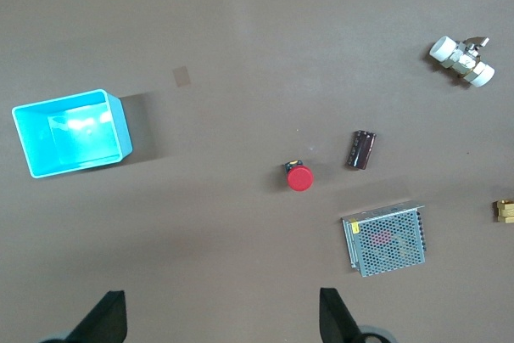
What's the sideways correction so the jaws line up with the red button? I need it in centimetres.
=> 9.0 to the right
